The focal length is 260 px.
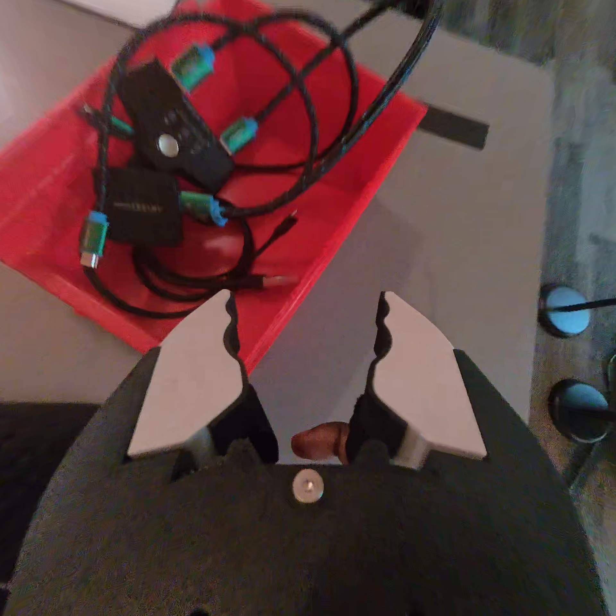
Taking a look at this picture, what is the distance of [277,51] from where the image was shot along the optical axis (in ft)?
0.624

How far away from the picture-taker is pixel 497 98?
1.212ft

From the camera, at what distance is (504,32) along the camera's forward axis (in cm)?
144.2

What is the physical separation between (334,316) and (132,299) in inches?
8.07

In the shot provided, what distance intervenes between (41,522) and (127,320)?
0.185 metres

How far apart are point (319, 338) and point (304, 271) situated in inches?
2.96

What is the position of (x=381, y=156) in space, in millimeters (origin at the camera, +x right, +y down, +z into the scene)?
(73, -151, 256)

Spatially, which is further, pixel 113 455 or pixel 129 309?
pixel 129 309

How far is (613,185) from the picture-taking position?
4.299ft

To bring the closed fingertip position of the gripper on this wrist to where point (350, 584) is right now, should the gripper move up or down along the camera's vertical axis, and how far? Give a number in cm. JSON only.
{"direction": "down", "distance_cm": 5.0}

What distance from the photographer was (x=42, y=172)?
188 mm

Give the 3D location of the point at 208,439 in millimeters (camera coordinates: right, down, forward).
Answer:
(-25, 33, 64)

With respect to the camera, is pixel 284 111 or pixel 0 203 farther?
pixel 284 111

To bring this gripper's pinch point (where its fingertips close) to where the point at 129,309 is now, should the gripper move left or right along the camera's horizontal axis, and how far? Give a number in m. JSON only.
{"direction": "left", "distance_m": 0.152}

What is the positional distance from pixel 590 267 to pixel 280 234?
5.329 feet

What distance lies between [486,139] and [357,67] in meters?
0.243

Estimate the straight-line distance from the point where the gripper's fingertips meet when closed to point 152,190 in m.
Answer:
0.164

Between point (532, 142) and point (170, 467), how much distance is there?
0.531 metres

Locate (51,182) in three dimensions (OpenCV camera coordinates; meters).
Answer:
(-0.195, -0.095, 0.196)

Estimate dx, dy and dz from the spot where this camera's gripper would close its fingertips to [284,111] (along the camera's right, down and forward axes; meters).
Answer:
(-0.025, -0.207, 0.139)

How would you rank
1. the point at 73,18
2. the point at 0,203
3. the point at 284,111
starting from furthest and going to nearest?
the point at 73,18 > the point at 284,111 > the point at 0,203

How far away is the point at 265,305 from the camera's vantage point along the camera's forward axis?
27.0 cm

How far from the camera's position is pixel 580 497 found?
3.234ft

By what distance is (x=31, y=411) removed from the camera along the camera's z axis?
0.214 meters

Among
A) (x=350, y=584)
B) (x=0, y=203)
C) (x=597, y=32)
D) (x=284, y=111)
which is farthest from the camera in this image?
(x=597, y=32)

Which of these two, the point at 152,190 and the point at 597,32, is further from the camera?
the point at 597,32

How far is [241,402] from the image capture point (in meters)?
0.071
